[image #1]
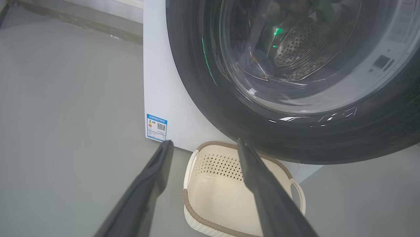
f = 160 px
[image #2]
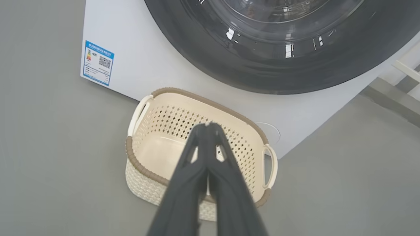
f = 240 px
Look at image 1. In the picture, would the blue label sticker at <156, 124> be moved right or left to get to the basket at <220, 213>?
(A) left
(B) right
(B)
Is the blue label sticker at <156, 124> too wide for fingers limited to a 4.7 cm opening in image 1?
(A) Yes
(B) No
(A)
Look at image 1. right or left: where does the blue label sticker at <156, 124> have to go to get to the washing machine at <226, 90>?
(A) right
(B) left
(A)
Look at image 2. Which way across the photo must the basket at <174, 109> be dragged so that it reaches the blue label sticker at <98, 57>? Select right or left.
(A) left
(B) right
(A)
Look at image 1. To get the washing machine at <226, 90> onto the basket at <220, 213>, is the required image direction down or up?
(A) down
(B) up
(A)
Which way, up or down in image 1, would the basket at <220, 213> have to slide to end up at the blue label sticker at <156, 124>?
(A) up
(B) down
(A)
